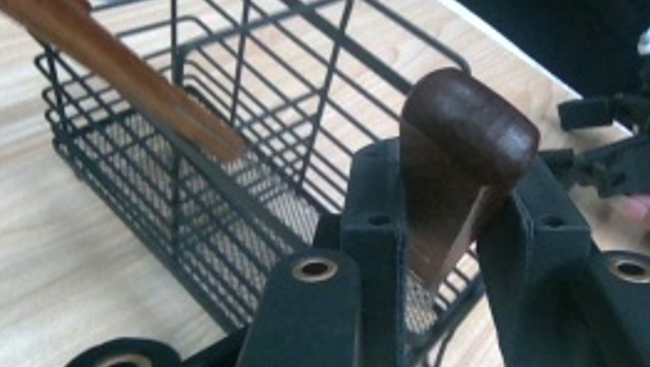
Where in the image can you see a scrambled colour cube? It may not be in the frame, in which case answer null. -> null
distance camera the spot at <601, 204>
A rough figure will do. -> 37 centimetres
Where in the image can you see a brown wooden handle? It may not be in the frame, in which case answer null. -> <460, 162>
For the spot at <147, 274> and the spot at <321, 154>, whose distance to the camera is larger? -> the spot at <321, 154>
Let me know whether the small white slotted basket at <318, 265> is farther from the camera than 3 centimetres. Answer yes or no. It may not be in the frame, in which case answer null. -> null
